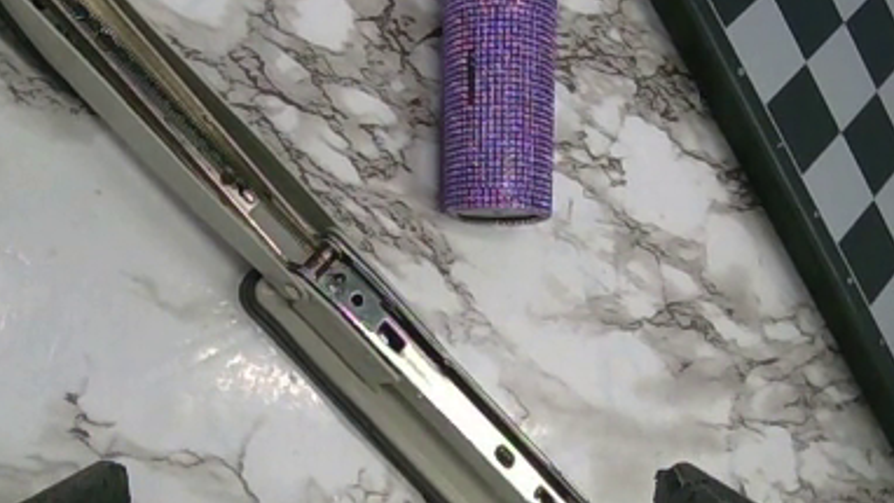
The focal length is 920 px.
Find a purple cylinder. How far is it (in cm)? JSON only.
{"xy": [497, 8], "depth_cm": 29.5}
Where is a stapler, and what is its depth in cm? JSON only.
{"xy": [239, 207], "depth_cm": 25.7}
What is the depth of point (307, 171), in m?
0.295
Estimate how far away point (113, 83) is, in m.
0.238
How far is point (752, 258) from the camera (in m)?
0.403
